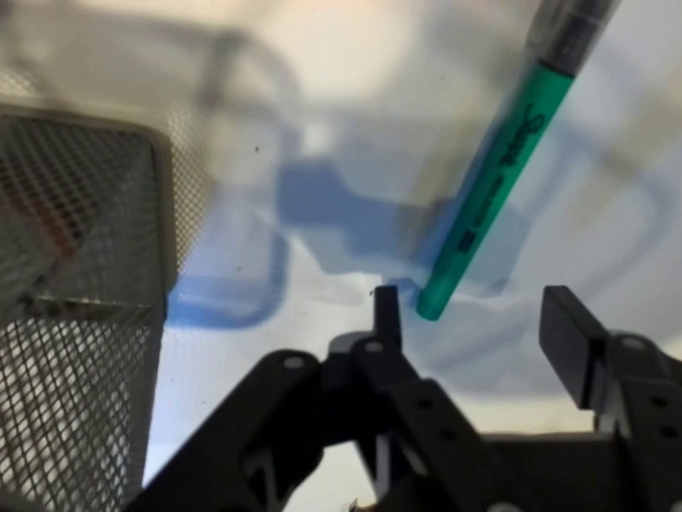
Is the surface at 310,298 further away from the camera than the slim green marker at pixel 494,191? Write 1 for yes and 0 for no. 1
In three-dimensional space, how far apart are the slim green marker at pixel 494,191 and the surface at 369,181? around 37mm
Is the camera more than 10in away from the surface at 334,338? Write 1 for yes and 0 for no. 0
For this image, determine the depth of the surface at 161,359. around 199mm
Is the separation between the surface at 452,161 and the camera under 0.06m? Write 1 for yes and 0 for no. 0
